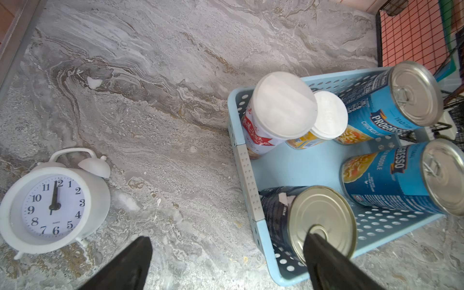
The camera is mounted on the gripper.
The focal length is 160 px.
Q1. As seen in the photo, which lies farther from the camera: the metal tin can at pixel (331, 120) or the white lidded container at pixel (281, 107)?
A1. metal tin can

